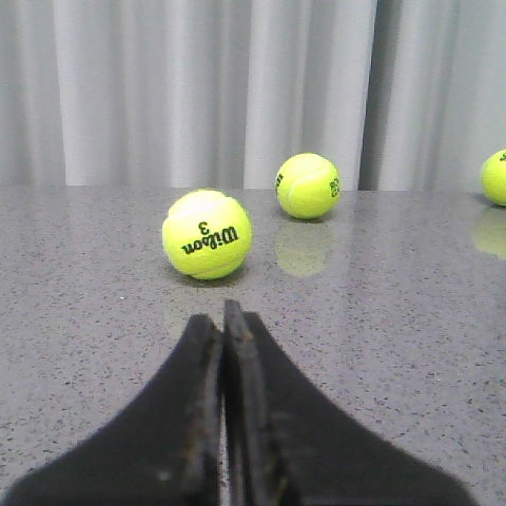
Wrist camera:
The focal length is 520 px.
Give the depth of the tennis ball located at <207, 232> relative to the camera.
Around 36.6 cm.
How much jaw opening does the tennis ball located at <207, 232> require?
About 6.5 cm, judging by the image.
